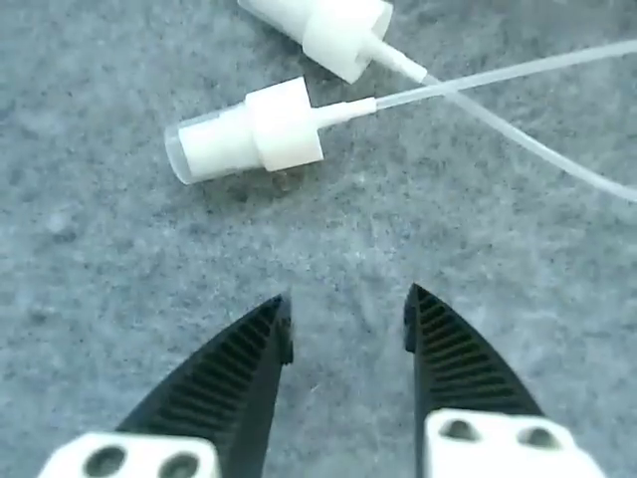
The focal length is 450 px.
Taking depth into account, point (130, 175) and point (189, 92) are 3.1 cm apart.
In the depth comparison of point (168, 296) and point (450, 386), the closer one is point (450, 386).
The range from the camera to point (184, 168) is 12.5 cm.
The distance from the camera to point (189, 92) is 13.6 cm.
